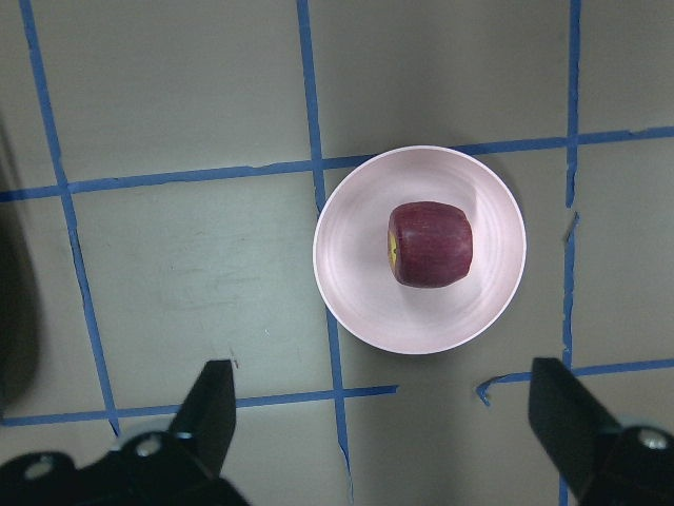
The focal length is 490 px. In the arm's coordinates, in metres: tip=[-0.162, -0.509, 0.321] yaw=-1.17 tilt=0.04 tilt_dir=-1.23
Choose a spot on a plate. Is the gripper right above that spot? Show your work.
Plate: pixel (354, 286)
Spot straight below the gripper: (353, 223)
Error right in the picture ≈ -0.001 m
Error up in the picture ≈ -0.063 m
Picture right, in the arm's axes = (cos(yaw), sin(yaw)) = (cos(-1.17), sin(-1.17)) = (0.390, -0.921)
Picture up, in the arm's axes = (-sin(yaw), cos(yaw)) = (0.921, 0.390)
Move = error right × picture right + error up × picture up = -0.001 × (0.390, -0.921) + (-0.063) × (0.921, 0.390) = (-0.058, -0.024) m
Target = tip + move = (-0.162, -0.509) + (-0.058, -0.024) = (-0.220, -0.533) m
Length of the move = √((-0.058)² + (-0.024)²) = 0.063 m
Lined up (within 0.02 m)? 0.063 ≥ 0.02, so no
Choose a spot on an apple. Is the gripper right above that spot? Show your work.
Apple: pixel (430, 246)
Spot straight below the gripper: (353, 223)
Error right in the picture ≈ 0.059 m
Error up in the picture ≈ -0.009 m
Picture right, in the arm's axes = (cos(yaw), sin(yaw)) = (cos(-1.17), sin(-1.17)) = (0.390, -0.921)
Picture up, in the arm's axes = (-sin(yaw), cos(yaw)) = (0.921, 0.390)
Move = error right × picture right + error up × picture up = 0.059 × (0.390, -0.921) + (-0.009) × (0.921, 0.390) = (0.015, -0.058) m
Target = tip + move = (-0.162, -0.509) + (0.015, -0.058) = (-0.147, -0.567) m
Length of the move = √(0.015² + (-0.058)²) = 0.060 m
Lined up (within 0.02 m)? 0.060 ≥ 0.02, so no
